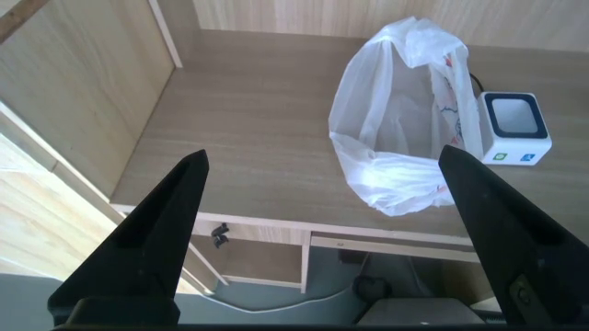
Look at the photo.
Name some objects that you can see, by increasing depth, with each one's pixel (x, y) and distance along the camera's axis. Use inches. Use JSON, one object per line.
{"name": "white square device", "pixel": [513, 130], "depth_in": 19.0}
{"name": "small black clip", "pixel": [217, 233], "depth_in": 19.6}
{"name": "white plastic bag", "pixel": [406, 95], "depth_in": 21.8}

